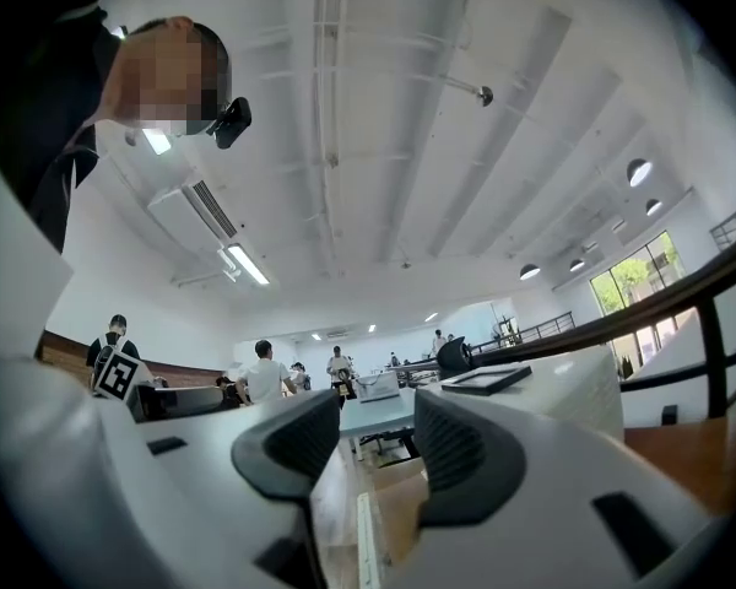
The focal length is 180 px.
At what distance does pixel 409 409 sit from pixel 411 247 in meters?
3.616

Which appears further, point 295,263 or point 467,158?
point 295,263

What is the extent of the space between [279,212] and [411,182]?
2.082 meters

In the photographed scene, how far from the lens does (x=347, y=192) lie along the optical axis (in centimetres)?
262.8

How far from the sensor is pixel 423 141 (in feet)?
6.346

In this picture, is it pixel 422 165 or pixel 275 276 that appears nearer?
pixel 422 165

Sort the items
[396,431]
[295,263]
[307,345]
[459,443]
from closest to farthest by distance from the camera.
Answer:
[459,443] → [396,431] → [295,263] → [307,345]

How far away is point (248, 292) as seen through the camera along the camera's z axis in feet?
13.750

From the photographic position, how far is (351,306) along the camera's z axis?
4301mm

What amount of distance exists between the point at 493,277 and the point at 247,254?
5.560 m

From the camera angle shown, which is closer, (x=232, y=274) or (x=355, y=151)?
(x=355, y=151)

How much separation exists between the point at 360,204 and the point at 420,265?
7.691 feet

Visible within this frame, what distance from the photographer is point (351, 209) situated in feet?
9.655

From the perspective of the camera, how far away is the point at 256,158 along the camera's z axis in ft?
5.806

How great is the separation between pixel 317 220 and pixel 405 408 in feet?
9.485

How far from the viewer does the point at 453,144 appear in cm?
204.6

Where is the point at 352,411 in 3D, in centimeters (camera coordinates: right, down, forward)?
(-13.6, 98.1, 138.6)

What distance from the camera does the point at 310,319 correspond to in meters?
4.147

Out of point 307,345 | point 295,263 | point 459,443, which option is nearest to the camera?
point 459,443

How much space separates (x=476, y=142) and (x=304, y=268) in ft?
12.942

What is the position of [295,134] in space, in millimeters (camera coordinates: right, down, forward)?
(-843, -1815, 1643)

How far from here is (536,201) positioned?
108.20 inches

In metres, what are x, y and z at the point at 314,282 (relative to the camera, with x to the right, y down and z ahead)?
(-1.296, -0.285, 4.394)
